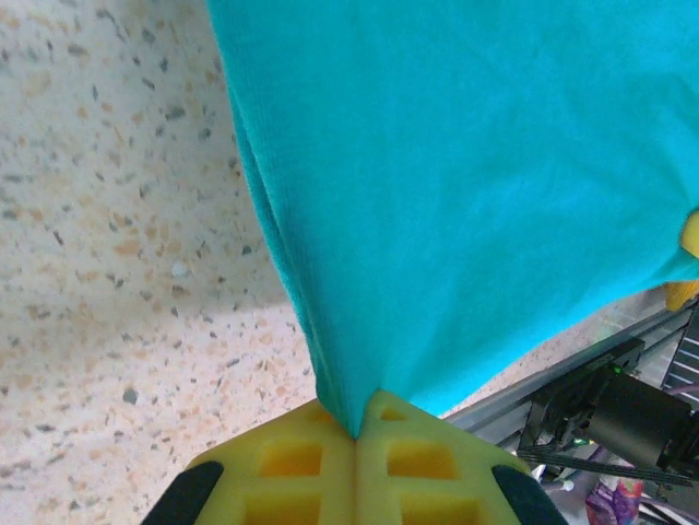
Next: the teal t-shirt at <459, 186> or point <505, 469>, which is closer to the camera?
point <505, 469>

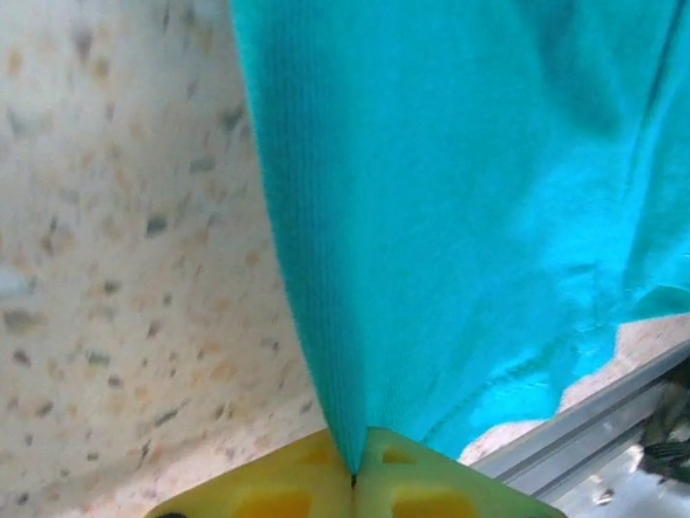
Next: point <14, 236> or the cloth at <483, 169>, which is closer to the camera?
point <14, 236>

